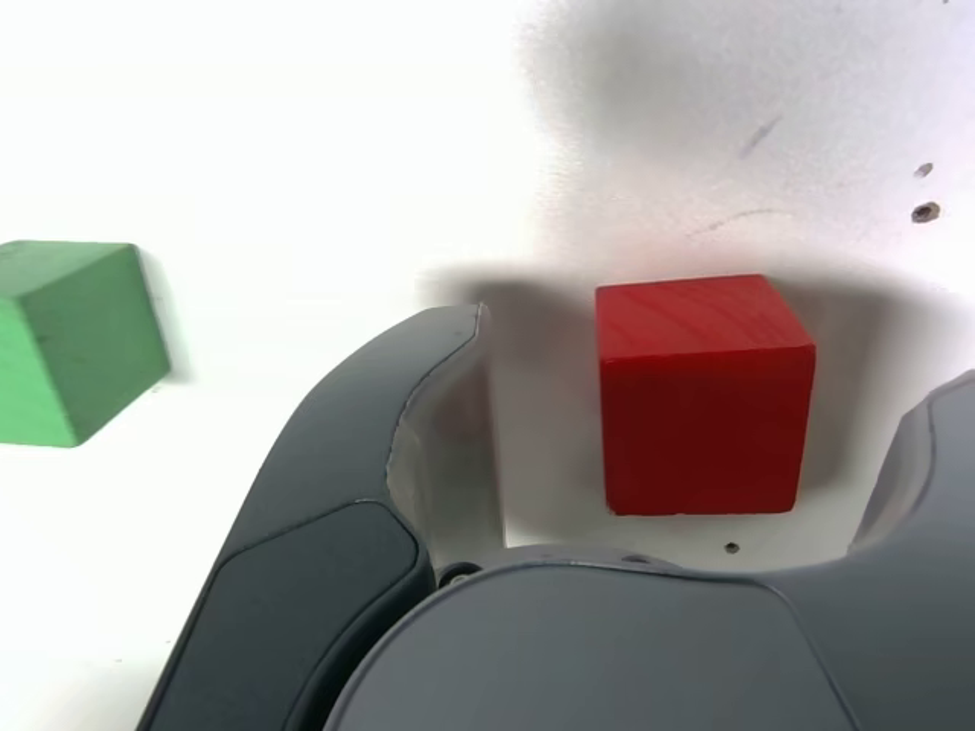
**Looking at the picture, what's the actual width of the red cube at 701,393, in cm? Roughly is fine.**
Roughly 4 centimeters.

**Need depth of the red cube at 701,393 from the camera. [cm] Roughly is fine.**
Roughly 11 centimeters.

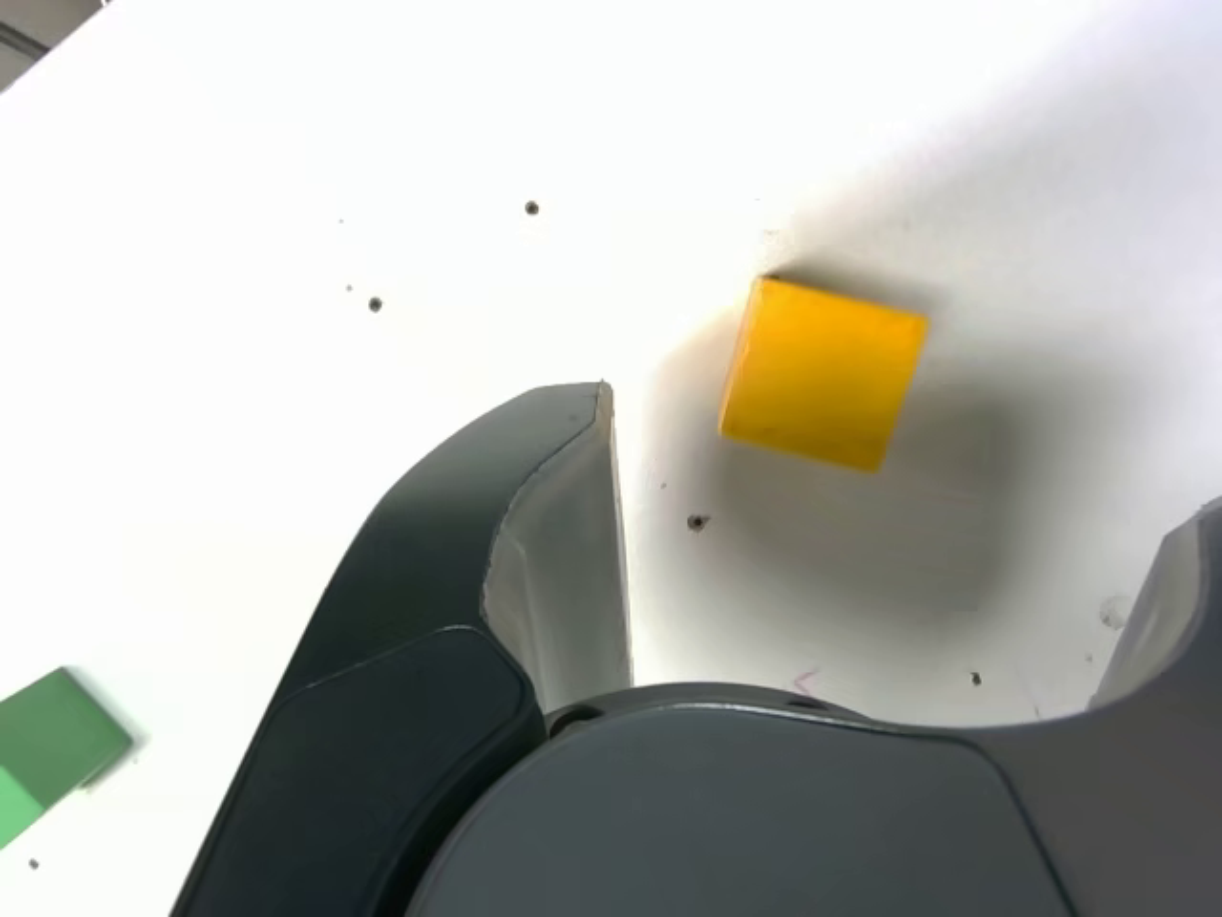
**Looking at the picture, what's the actual width of the yellow cube at 823,373, in cm? Roughly is fine.**
Roughly 4 centimeters.

**Need depth of the green cube at 48,751 from the camera. [cm] Roughly is fine.**
Roughly 27 centimeters.

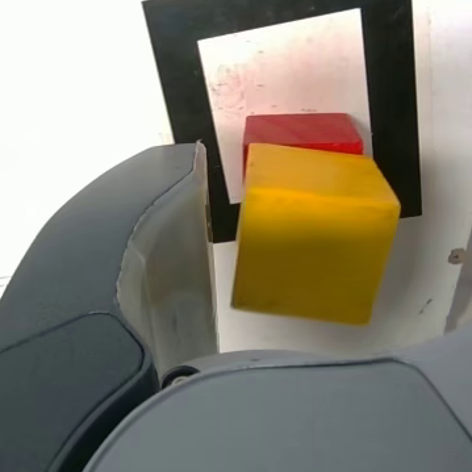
**Need depth of the yellow cube at 314,234 from the camera. [cm] Roughly is fine.**
Roughly 14 centimeters.

